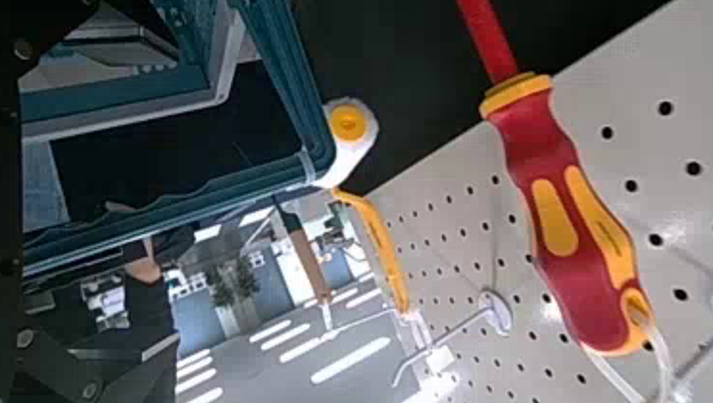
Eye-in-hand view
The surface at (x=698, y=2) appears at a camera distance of 6 in.
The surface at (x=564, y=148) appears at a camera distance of 5 in.
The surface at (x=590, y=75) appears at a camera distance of 8 in.
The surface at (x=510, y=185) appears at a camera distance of 11 in.
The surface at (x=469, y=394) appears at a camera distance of 16 in.
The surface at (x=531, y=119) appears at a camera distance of 5 in.
